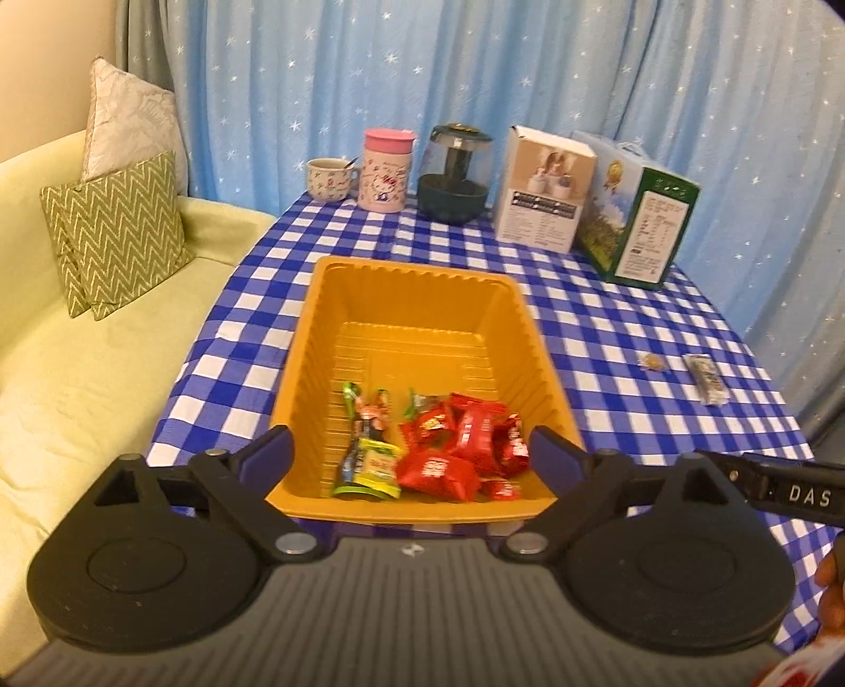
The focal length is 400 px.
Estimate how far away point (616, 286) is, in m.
0.58
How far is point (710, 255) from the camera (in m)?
0.79
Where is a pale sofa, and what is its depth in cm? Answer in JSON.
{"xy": [80, 381], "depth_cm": 65.6}
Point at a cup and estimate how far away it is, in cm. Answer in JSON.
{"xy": [329, 179], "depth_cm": 63.9}
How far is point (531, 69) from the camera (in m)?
0.73
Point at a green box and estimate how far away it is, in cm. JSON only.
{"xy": [634, 212], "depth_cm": 50.2}
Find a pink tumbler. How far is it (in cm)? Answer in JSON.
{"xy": [384, 169], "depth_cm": 62.3}
